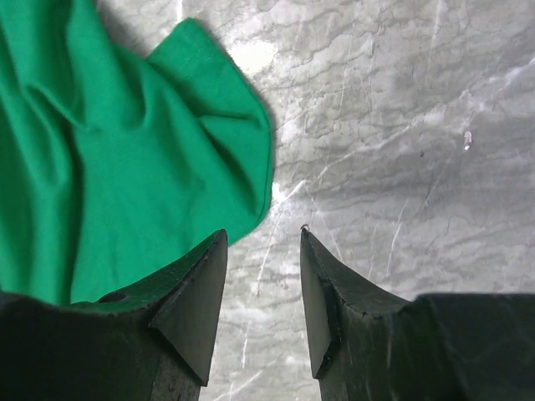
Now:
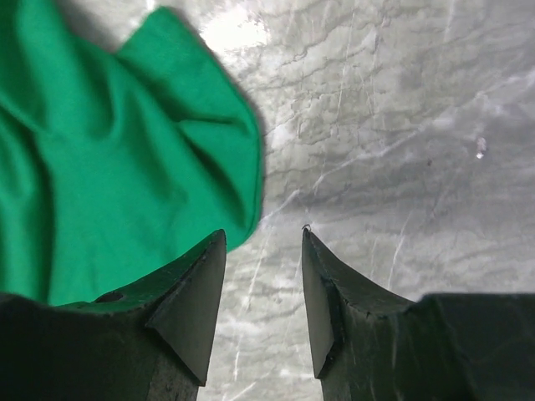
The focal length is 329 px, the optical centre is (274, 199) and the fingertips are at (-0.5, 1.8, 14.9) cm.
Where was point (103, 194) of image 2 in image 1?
[129, 183]
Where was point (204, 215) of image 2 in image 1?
[219, 203]
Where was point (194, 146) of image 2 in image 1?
[213, 139]
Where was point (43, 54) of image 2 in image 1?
[86, 57]
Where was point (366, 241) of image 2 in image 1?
[366, 228]
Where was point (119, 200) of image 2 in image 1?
[145, 186]
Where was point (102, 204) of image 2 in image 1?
[128, 192]
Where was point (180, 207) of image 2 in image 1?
[198, 194]
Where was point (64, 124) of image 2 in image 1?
[101, 117]
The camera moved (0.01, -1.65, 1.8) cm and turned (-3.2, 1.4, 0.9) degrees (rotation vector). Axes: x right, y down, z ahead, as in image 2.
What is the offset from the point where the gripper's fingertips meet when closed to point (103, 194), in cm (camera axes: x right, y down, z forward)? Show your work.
Match in image 1: (129, 183)
Lens distortion: small
Without the rotation = (129, 183) rotated by (3.2, -1.4, -0.9) degrees = (118, 167)
Parallax in y = 167 − 194 = -27 px
Pixels from centre = 167 − 199 = -32 px
Depth = (focal length × move down − pixels from centre × move ahead) / parallax = (329 × (-1.65) − (-32) × 1.8) / (-27) = (-542.85 − (-57.6)) / (-27) = -485.25 / (-27) = 18.0 cm
Right of the camera = (x − centre x) × depth / focal length = (103 − 274) × 18.0 / 329 = -9.4 cm
Down from the camera = (y − centre y) × depth / focal length = (194 − 199) × 18.0 / 329 = -0.3 cm
From the fingertips = (right, down, depth) − fingertips = (-9.4, -0.3, 18.0) − (-0.5, 1.8, 14.9) = (-8.9, -2.1, 3.1) cm
Between the fingers? no
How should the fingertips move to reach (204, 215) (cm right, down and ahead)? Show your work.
Match in image 1: (219, 203)
Lens distortion: small
Without the rotation = (219, 203) rotated by (3.2, -1.4, -0.9) degrees = (211, 186)
Parallax in y = 186 − 215 = -29 px
Pixels from centre = 186 − 199 = -13 px
Depth = (focal length × move down − pixels from centre × move ahead) / parallax = (329 × (-1.65) − (-13) × 1.8) / (-29) = (-542.85 − (-23.4)) / (-29) = -519.45 / (-29) = 17.9 cm
Right of the camera = (x − centre x) × depth / focal length = (204 − 274) × 17.9 / 329 = -3.8 cm
Down from the camera = (y − centre y) × depth / focal length = (215 − 199) × 17.9 / 329 = 0.9 cm
From the fingertips = (right, down, depth) − fingertips = (-3.8, 0.9, 17.9) − (-0.5, 1.8, 14.9) = (-3.3, -0.9, 3.0) cm
Between the fingers? no
